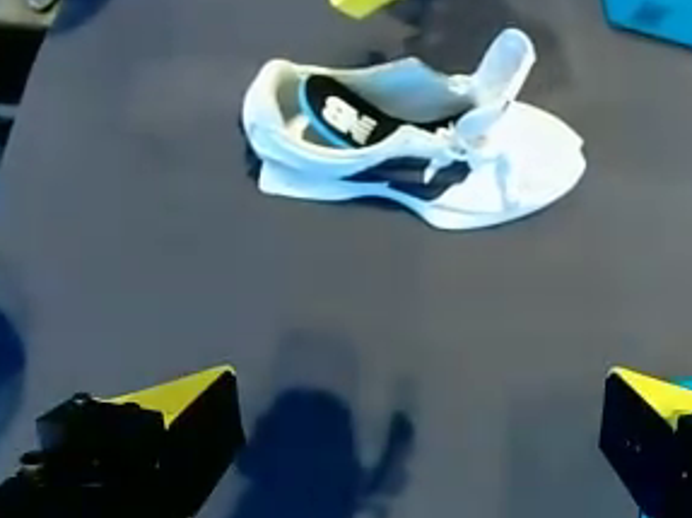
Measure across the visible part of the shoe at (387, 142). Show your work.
Physical span ≈ 25.5 cm
Opposite edges: (257, 160), (558, 120)
Apparent span = √((558 - 257)² + (160 - 120)²) = 304 px
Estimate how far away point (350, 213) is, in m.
0.432
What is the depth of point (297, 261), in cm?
41.0
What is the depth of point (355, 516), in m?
0.350
